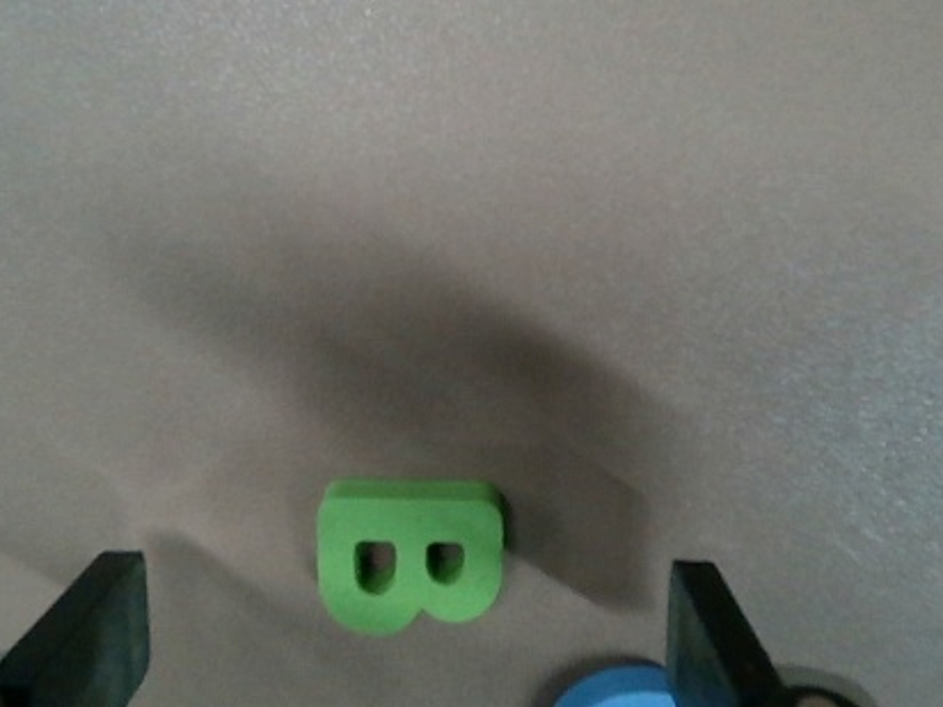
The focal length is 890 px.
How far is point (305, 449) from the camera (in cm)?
15.1
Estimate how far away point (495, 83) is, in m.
0.141
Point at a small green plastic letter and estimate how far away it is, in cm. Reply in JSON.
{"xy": [403, 547], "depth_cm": 14.7}
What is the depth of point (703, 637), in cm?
12.5
